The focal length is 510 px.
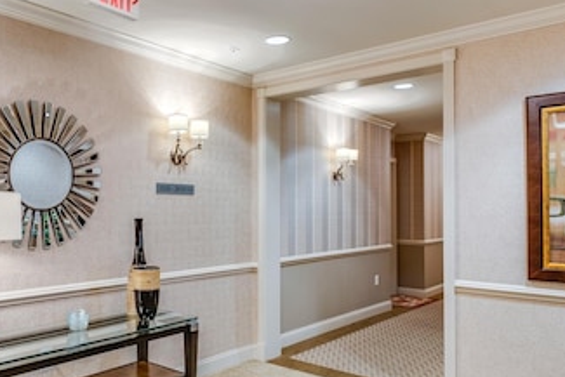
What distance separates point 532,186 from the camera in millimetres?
3319

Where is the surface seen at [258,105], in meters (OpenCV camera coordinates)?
(-0.24, -0.73, 4.50)

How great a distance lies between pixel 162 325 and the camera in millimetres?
2914

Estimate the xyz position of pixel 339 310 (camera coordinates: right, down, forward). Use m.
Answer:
(0.61, 1.37, 5.85)

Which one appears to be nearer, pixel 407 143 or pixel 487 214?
pixel 487 214

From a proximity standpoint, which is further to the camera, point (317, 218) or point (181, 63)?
point (317, 218)

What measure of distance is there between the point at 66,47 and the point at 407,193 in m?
5.96

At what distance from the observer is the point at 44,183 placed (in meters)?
2.80

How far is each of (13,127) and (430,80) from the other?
364 cm

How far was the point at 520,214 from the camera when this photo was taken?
3381 mm

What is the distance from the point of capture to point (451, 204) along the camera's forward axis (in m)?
3.59

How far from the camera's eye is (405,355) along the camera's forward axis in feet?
16.0

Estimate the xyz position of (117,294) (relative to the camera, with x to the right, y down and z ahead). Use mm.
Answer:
(-1112, 712, 3248)

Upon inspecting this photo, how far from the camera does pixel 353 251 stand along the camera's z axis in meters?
6.11

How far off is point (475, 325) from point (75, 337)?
2507mm

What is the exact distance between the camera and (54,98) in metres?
2.90

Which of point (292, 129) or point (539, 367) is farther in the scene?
point (292, 129)

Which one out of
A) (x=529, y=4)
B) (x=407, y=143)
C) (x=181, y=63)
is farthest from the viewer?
(x=407, y=143)

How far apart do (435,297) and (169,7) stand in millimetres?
6226

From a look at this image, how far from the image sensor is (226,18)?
10.2 ft

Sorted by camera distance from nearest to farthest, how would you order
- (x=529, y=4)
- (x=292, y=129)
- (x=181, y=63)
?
(x=529, y=4) < (x=181, y=63) < (x=292, y=129)

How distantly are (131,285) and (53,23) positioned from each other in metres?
1.67

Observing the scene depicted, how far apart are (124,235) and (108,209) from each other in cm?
22
